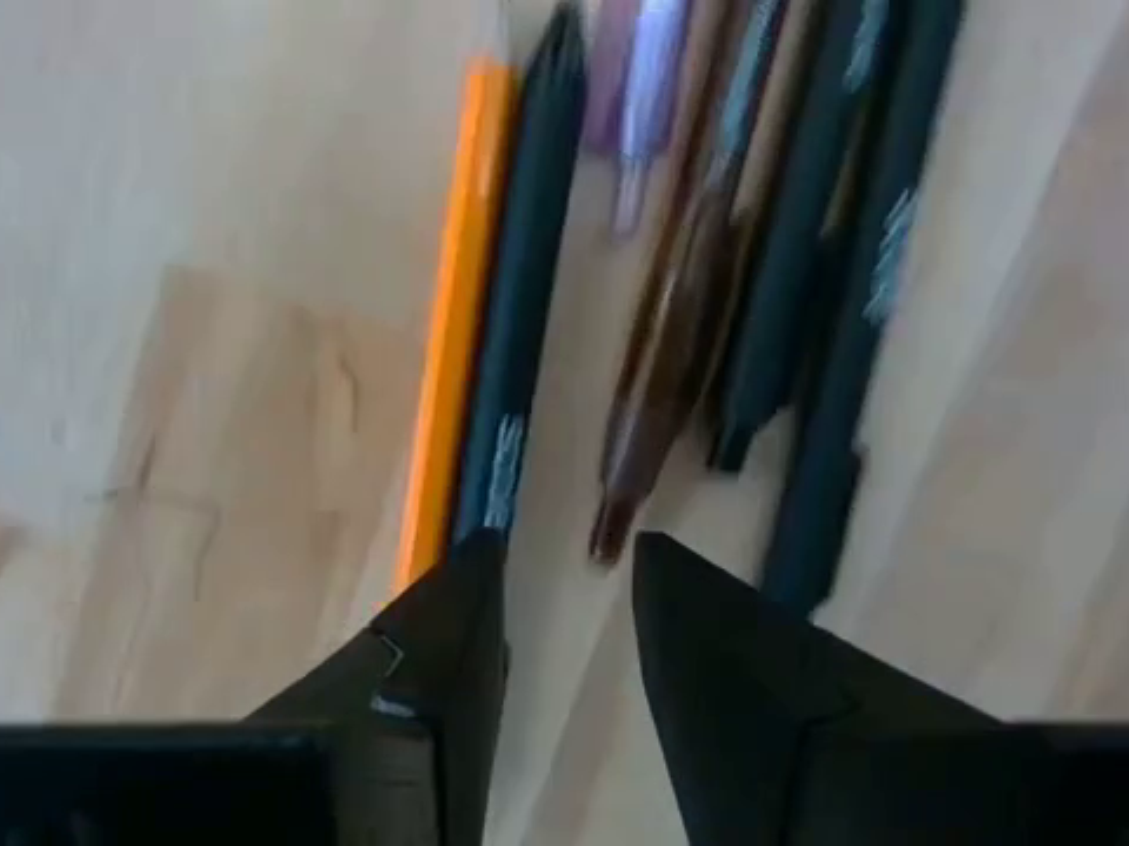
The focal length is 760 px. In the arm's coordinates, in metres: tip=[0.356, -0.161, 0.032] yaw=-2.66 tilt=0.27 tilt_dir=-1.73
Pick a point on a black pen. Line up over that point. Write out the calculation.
Black pen: at (523, 283)
Spot straight below the gripper: (533, 519)
Gap right in the image ≈ -0.004 m
Gap up in the image ≈ 0.040 m
Image right, in the arm's axes = (cos(yaw), sin(yaw)) = (cos(-2.66), sin(-2.66)) = (-0.886, -0.463)
Image up, in the arm's axes = (-sin(yaw), cos(yaw)) = (0.463, -0.886)
Move = gap right × image right + gap up × image up = -0.004 × (-0.886, -0.463) + 0.040 × (0.463, -0.886) = (0.022, -0.034) m
New position = tip + move = (0.356, -0.161) + (0.022, -0.034) = (0.378, -0.195) m
Length of the move = √(0.022² + (-0.034)²) = 0.040 m
Lined up before moving (within 0.02 m)? 0.040 ≥ 0.02, so no
